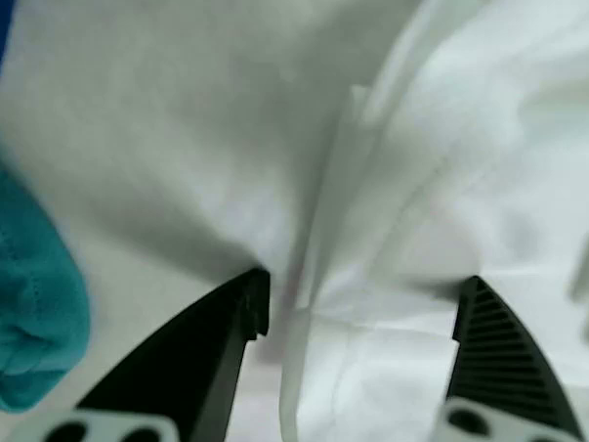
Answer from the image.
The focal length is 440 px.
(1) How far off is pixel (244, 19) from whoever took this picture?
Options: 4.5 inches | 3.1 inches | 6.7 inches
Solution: 3.1 inches
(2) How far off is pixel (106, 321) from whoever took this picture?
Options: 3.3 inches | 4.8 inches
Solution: 4.8 inches
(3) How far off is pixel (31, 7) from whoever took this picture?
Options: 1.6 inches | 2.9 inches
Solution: 2.9 inches
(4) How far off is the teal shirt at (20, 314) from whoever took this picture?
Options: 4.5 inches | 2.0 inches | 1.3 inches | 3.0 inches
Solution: 4.5 inches
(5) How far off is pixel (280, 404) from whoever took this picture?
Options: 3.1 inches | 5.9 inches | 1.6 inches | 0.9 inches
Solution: 5.9 inches
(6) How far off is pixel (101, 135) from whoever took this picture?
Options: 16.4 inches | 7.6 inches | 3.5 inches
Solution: 3.5 inches
